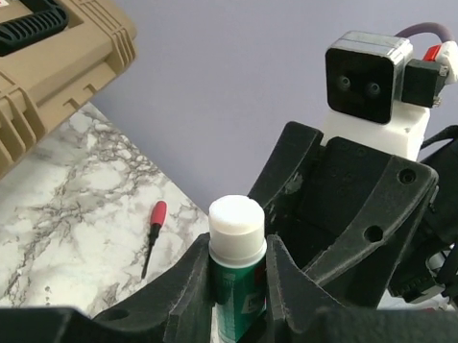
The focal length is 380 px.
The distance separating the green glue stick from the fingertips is 0.031 m.
